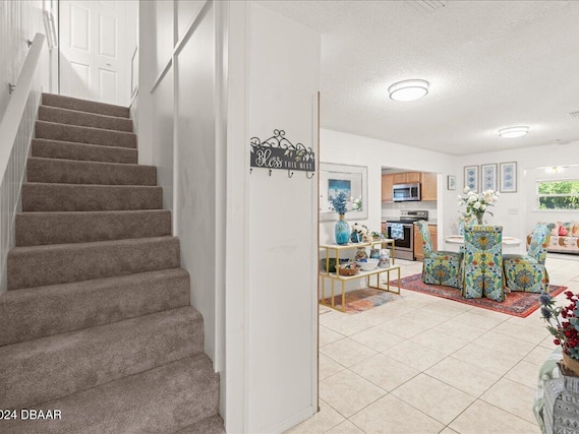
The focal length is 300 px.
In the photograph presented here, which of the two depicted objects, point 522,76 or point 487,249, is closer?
point 522,76

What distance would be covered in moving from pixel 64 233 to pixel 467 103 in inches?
166

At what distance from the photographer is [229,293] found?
1576 mm

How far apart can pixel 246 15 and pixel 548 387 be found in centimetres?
204

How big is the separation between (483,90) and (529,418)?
301 centimetres

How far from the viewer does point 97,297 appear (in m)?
1.73

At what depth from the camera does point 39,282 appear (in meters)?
1.79

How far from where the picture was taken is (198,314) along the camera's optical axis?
184 cm

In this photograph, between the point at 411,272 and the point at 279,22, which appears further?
the point at 411,272

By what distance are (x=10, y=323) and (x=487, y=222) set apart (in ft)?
26.7

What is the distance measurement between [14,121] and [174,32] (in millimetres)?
1529

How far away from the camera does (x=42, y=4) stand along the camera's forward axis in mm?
3327

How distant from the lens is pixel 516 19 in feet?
6.35

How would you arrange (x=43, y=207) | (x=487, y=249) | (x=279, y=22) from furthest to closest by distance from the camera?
(x=487, y=249)
(x=43, y=207)
(x=279, y=22)

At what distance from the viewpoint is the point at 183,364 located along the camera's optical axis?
1.71m

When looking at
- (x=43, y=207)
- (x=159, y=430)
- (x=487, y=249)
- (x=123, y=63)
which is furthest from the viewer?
(x=123, y=63)

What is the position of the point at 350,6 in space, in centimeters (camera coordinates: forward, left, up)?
(187, -39, 133)

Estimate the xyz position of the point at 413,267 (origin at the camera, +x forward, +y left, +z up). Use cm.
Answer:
(650, -277, -113)

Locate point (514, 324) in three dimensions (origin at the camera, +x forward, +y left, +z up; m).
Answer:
(3.28, -2.57, -1.23)

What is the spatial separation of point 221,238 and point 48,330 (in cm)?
100

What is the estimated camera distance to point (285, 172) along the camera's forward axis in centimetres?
183

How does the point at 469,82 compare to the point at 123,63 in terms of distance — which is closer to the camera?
the point at 469,82

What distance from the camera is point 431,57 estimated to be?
96.7 inches
